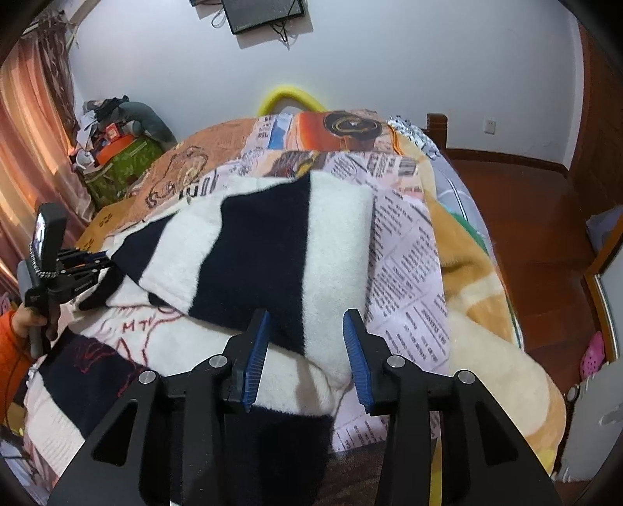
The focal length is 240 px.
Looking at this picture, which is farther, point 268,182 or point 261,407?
point 268,182

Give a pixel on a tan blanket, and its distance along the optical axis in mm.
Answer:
(487, 335), 122 mm

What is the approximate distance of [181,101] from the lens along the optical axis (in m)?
1.190

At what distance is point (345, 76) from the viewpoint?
102.8cm

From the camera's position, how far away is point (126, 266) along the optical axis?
0.255 metres

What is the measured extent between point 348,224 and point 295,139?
17.75 inches

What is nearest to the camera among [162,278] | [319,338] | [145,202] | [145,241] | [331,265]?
[319,338]

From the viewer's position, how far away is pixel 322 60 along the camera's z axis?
3.179ft

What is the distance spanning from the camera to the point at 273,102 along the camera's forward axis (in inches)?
46.42

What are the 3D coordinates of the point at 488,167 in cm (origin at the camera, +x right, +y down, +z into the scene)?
(120.5, -59.3, 114.7)

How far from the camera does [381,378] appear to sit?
2.78 inches

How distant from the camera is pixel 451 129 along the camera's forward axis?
1125mm

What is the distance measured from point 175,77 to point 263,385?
1740 millimetres

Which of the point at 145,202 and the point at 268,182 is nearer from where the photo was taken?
the point at 268,182

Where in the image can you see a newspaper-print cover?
(405, 265)

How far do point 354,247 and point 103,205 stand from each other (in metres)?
2.026

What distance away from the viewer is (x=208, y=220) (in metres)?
0.238

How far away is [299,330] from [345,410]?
67 millimetres

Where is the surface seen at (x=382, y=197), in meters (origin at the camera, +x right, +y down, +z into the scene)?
(0.071, -0.055, 0.204)
